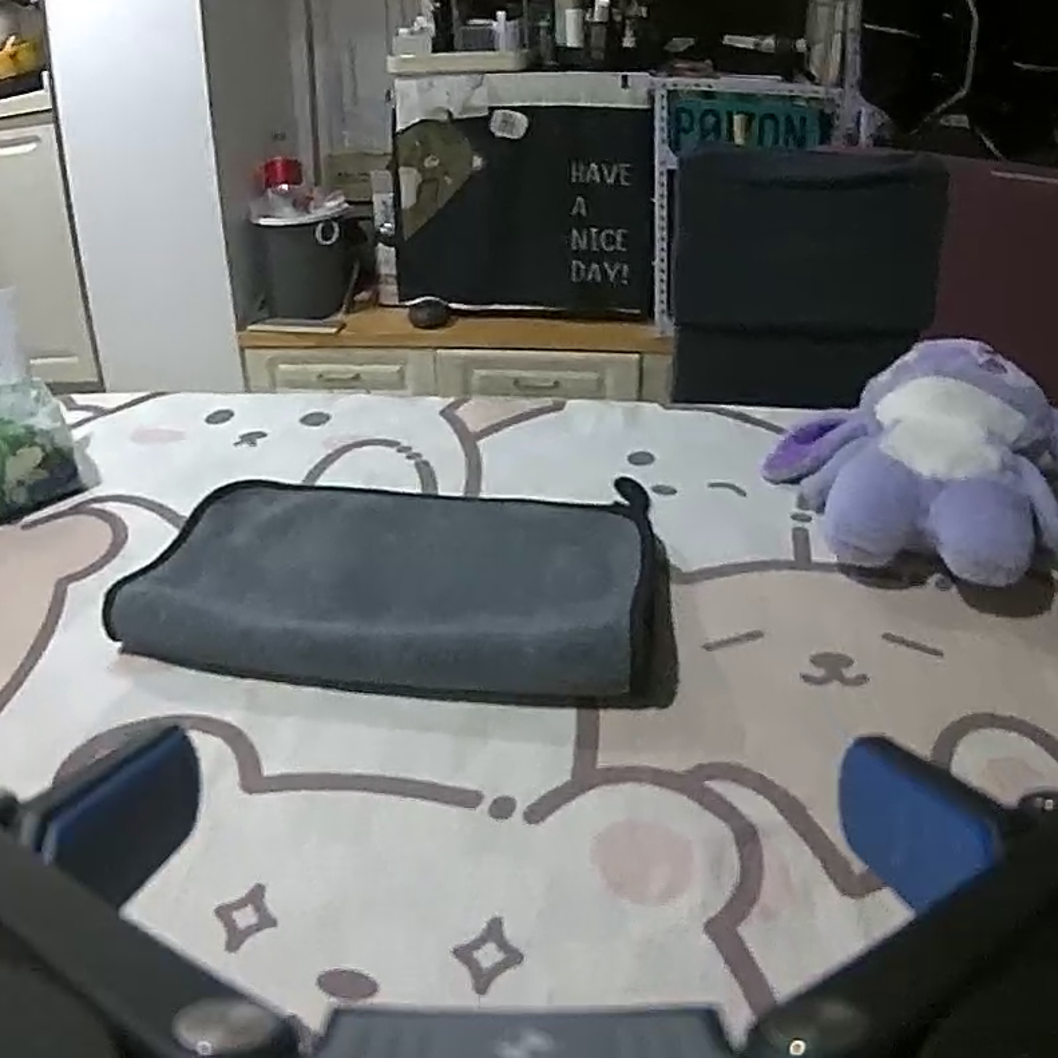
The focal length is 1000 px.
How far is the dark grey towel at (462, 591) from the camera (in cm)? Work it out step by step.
Real span ~ 29.8 cm
Edge pixels: (108, 594), (657, 590)
Span in pixels = sqrt((657 - 108)**2 + (594 - 590)**2) = 549 px
Distance = focal length * real span / span in pixels = 1000 * 29.8 / 549 = 54.3 cm
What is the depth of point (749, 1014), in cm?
32.9
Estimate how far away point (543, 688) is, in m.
0.480
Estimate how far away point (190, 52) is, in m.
2.001
